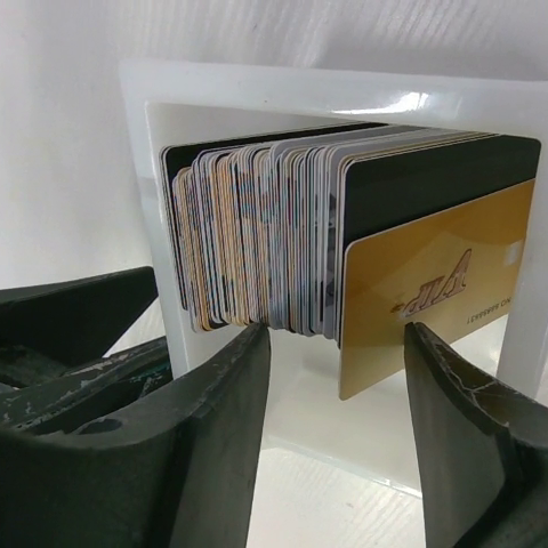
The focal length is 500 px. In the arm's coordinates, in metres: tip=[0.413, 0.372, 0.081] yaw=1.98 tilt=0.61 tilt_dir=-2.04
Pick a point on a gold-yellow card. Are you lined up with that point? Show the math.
Gold-yellow card: pixel (429, 271)
Where the gripper would land if lowered straight down: (404, 253)
Error right in the image ≈ 0.025 m
Error up in the image ≈ 0.021 m, after correcting for the viewing angle (in raw pixels, the point is below the landing spot)
Image right, in the arm's axes = (cos(yaw), sin(yaw)) = (cos(1.98), sin(1.98)) = (-0.398, 0.917)
Image up, in the arm's axes = (-sin(yaw), cos(yaw)) = (-0.917, -0.398)
Move = error right · image right + error up · image up = 0.025 · (-0.398, 0.917) + 0.021 · (-0.917, -0.398) = (-0.029, 0.015) m
Target = tip + move = (0.413, 0.372) + (-0.029, 0.015) = (0.384, 0.387) m
Length of the move = √((-0.029)² + 0.015²) = 0.033 m
Lined up (within 0.02 m)? 0.033 ≥ 0.02, so no
